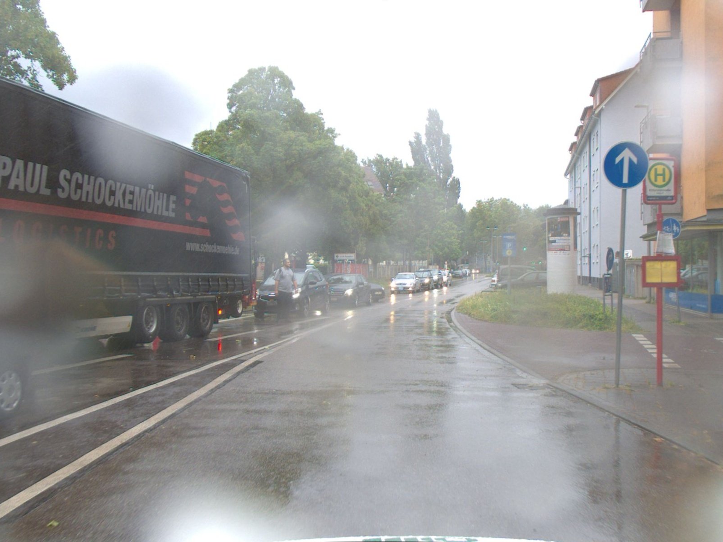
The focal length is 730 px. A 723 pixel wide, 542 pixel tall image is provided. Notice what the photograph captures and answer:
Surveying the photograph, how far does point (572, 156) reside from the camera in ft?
31.5

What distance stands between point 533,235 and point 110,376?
8.02 metres

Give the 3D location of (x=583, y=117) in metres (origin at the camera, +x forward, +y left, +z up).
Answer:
(9.56, -2.93, 1.94)

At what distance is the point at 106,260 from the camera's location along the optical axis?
1296 cm

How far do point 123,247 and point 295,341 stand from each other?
4.15 meters

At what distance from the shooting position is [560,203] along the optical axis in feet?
32.0

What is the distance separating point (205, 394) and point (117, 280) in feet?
17.7

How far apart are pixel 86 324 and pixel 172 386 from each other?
4418mm

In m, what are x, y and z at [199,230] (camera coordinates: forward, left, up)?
(16.96, 3.74, 0.90)

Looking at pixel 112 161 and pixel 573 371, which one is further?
pixel 112 161

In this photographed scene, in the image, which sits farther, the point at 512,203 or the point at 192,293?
the point at 192,293

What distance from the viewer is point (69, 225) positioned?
11880mm

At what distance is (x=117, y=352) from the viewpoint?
532 inches

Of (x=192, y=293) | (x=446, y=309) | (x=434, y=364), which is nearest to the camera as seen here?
(x=434, y=364)

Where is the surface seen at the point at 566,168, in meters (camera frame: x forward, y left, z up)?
(9.65, -2.74, 1.31)

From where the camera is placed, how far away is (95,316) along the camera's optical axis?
522 inches

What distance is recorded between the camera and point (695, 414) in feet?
26.2

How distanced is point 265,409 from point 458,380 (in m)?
3.54

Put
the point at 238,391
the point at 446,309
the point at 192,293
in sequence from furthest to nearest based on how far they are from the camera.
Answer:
1. the point at 446,309
2. the point at 192,293
3. the point at 238,391

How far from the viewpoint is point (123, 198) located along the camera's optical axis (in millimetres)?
13620

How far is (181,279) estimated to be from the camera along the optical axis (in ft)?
52.0

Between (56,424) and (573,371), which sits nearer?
(56,424)

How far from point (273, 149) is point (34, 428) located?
2609 centimetres
